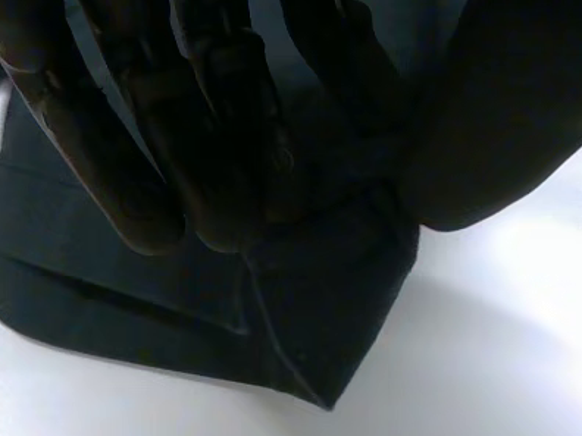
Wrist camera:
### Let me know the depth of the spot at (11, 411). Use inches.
9.4

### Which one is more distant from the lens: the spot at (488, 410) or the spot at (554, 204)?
spot at (554, 204)

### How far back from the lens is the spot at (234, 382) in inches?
8.7

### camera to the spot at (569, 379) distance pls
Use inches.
7.6

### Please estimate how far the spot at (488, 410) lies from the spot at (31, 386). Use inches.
7.3

